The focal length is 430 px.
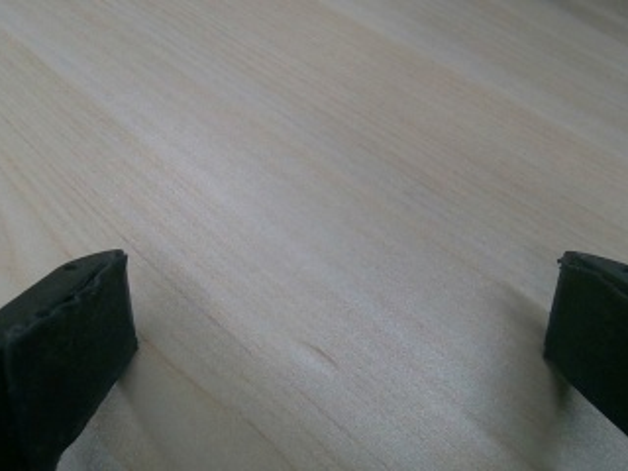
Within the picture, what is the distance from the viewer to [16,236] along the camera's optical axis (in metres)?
0.11

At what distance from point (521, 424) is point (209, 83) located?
0.12 meters

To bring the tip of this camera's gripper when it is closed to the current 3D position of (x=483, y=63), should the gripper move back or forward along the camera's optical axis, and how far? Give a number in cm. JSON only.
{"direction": "forward", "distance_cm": 2.7}

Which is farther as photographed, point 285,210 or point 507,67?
point 507,67

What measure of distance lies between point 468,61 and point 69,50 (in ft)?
0.43

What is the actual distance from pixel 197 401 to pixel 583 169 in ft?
0.39

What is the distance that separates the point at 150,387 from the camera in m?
0.09

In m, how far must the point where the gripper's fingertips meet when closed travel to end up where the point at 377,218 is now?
0.02

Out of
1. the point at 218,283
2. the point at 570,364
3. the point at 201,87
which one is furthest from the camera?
the point at 201,87

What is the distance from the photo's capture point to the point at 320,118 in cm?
12.7

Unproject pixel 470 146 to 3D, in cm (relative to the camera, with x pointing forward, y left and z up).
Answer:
(12.4, -4.5, 2.6)

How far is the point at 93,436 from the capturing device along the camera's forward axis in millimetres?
88

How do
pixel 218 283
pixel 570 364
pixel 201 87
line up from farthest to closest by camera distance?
1. pixel 201 87
2. pixel 218 283
3. pixel 570 364

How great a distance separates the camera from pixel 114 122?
4.90 inches

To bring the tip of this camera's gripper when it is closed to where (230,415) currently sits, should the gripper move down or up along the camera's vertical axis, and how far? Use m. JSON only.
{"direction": "down", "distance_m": 0.032}

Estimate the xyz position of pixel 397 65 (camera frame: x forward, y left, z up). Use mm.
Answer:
(138, -27, 55)

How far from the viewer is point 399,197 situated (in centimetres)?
11.6

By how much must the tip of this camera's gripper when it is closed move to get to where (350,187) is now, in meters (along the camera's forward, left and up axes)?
(0.004, -0.005, 0.020)

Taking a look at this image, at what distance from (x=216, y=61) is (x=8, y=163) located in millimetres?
69

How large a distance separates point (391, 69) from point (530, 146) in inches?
1.90

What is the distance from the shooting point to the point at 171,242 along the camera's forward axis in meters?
0.11

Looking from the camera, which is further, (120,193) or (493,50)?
(493,50)

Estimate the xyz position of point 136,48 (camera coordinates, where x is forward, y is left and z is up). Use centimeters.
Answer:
(13.8, 5.9, 6.2)

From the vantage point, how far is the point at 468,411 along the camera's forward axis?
0.305 feet

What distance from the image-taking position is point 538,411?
9.4cm

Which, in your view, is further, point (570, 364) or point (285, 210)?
point (285, 210)

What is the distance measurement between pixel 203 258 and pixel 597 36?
149mm
